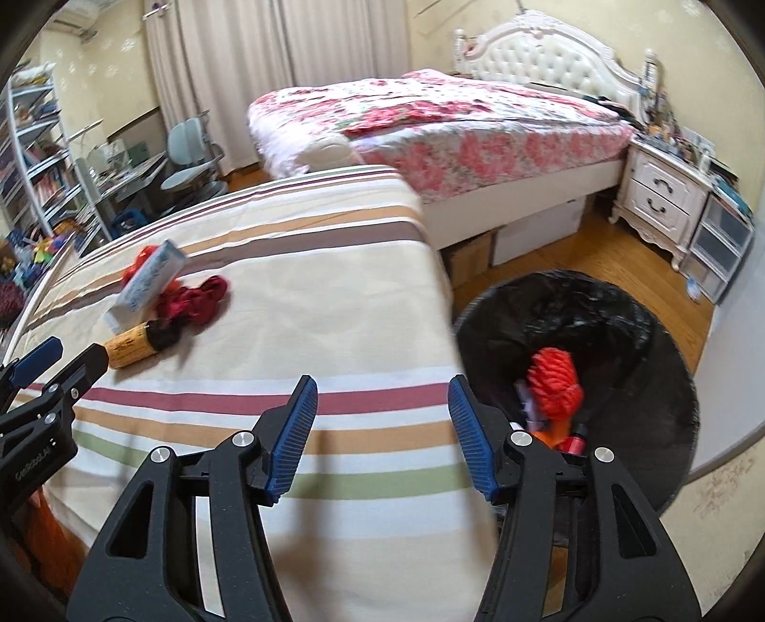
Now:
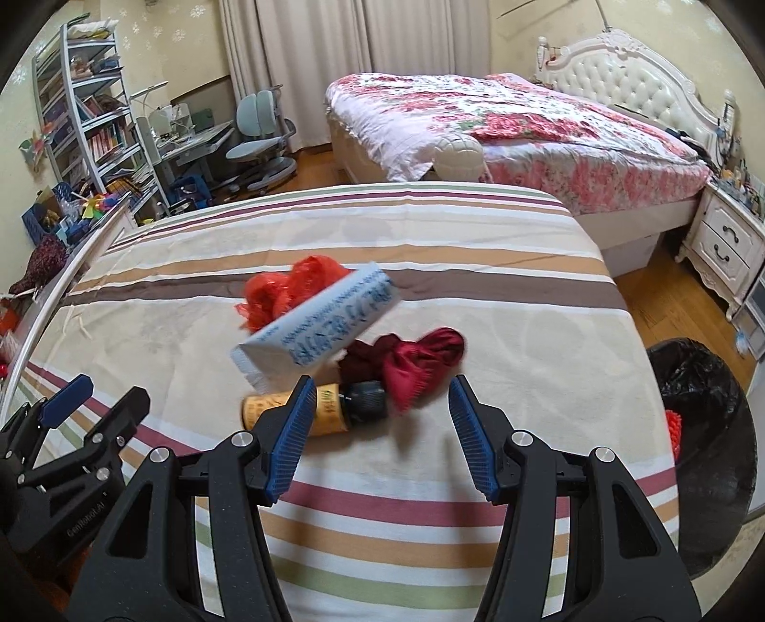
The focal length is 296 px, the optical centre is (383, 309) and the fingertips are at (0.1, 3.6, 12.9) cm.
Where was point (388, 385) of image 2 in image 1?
[169, 315]
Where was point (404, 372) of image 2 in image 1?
[177, 306]
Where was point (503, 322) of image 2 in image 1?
[275, 268]
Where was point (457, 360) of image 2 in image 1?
[218, 296]
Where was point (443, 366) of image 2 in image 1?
[207, 301]
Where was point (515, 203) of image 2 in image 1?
[344, 179]
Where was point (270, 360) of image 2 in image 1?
[121, 314]
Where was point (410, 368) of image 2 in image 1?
[180, 302]
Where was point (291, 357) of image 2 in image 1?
[128, 309]
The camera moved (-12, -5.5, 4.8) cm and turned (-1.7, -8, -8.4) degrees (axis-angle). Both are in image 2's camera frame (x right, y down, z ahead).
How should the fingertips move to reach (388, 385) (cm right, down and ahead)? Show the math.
Same point in image 1: (169, 315)
Lens distortion: too large to triangulate
Depth ≈ 12.9 cm
Right of the camera = (x − centre x) × depth ÷ focal length = (388 − 383) × 12.9 ÷ 296 = 0.2 cm
Down from the camera = (y − centre y) × depth ÷ focal length = (385 − 309) × 12.9 ÷ 296 = 3.3 cm
Offset = (right, down, depth) − fingertips = (0.2, 3.3, 12.9) − (0.1, 3.6, 12.9) = (0.1, -0.3, 0.0) cm
Is that point where the fingertips would close? yes
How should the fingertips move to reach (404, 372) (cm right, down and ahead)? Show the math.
Same point in image 1: (177, 306)
Lens distortion: too large to triangulate
Depth ≈ 13.0 cm
Right of the camera = (x − centre x) × depth ÷ focal length = (404 − 383) × 13.0 ÷ 296 = 0.9 cm
Down from the camera = (y − centre y) × depth ÷ focal length = (372 − 309) × 13.0 ÷ 296 = 2.8 cm
Offset = (right, down, depth) − fingertips = (0.9, 2.8, 13.0) − (0.1, 3.6, 12.9) = (0.8, -0.8, 0.1) cm
Is that point where the fingertips would close? yes
